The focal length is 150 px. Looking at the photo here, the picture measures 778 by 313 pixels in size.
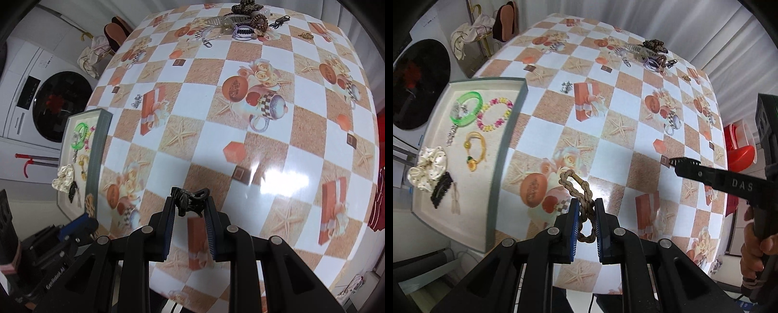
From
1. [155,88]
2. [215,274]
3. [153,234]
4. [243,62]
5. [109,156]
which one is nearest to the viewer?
[153,234]

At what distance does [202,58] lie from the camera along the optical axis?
0.773 feet

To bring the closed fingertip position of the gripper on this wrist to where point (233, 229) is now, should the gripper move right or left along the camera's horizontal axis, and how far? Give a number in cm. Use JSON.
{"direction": "right", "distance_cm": 2.4}

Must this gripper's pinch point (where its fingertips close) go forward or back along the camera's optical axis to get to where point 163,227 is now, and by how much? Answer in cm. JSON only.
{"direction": "back", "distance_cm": 5.3}

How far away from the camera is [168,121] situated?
9.55 inches

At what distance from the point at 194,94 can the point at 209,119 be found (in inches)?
2.31

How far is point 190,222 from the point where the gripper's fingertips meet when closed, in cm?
9.3

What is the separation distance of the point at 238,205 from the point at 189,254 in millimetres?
110

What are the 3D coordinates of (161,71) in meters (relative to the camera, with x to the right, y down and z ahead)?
(-0.056, -0.198, 0.266)

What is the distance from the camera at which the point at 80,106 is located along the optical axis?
0.791 meters

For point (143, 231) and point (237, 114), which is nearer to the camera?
point (143, 231)

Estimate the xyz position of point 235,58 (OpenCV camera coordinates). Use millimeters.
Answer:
(87, -193, 211)

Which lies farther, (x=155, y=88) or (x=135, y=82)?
(x=135, y=82)

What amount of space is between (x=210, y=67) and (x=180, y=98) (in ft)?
0.277

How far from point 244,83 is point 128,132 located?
0.760 feet

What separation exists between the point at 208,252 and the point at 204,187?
100mm

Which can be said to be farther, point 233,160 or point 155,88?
point 155,88

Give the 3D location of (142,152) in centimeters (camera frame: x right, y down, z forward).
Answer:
(-8.3, -2.2, 25.5)

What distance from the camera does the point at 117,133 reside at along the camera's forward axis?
0.940ft

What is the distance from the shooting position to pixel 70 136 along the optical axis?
1.194 ft

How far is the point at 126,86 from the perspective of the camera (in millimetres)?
300

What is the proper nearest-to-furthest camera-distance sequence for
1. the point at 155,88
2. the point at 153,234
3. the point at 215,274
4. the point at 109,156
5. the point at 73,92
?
1. the point at 153,234
2. the point at 215,274
3. the point at 155,88
4. the point at 109,156
5. the point at 73,92

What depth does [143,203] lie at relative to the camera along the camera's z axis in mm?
242

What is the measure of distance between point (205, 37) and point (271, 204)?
35.3 cm

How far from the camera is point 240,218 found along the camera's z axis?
0.602ft

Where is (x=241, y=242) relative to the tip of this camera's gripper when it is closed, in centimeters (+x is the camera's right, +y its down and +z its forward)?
(2.5, 0.2, -6.7)

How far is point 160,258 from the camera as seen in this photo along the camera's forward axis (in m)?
0.062
